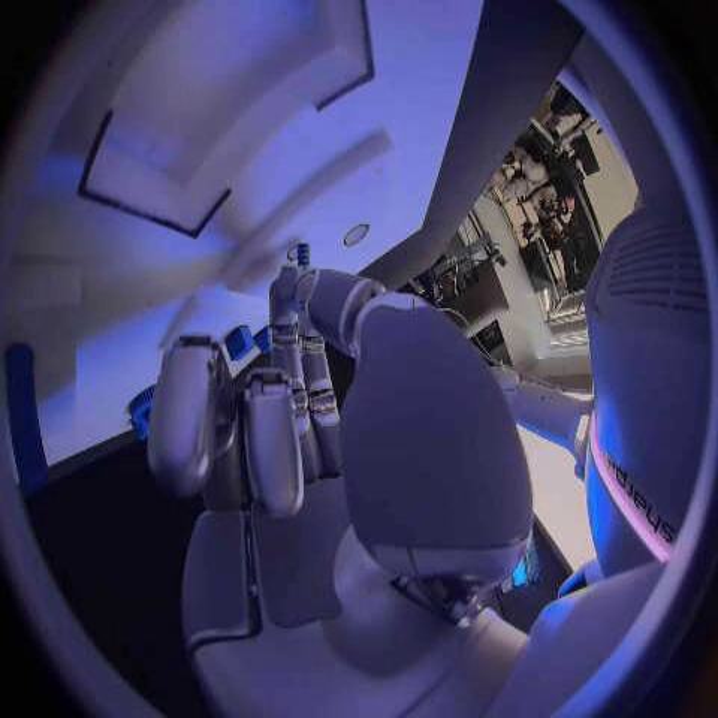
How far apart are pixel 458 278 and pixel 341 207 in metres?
1.564

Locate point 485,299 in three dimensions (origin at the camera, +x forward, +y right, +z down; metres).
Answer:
(1.287, 0.974, -0.349)

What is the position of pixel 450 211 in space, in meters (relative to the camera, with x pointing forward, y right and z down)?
(0.233, 0.134, -0.163)

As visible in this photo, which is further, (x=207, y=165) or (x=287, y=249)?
(x=287, y=249)

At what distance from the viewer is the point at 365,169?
0.285ft

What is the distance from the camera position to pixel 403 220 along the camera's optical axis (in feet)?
0.583

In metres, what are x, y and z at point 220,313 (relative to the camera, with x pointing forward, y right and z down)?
(0.122, -0.094, -0.026)

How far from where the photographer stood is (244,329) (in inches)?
6.00

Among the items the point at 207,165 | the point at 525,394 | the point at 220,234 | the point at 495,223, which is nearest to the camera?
the point at 207,165

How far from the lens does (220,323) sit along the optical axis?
0.132 m

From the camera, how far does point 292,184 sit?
0.077 m

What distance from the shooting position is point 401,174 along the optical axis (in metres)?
0.109

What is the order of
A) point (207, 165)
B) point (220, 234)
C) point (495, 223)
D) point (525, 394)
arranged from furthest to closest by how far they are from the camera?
point (495, 223) → point (525, 394) → point (220, 234) → point (207, 165)

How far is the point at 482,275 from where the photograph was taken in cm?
128.4

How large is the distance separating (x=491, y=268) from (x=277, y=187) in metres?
1.633

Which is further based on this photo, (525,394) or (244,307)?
(525,394)

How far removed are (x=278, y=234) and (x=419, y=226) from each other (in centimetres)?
19.2

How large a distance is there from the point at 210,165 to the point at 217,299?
0.090m

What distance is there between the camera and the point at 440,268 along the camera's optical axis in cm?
128.8

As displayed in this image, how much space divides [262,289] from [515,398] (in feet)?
1.730

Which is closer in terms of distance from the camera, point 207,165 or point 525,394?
point 207,165

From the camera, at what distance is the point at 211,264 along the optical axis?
8.5 centimetres
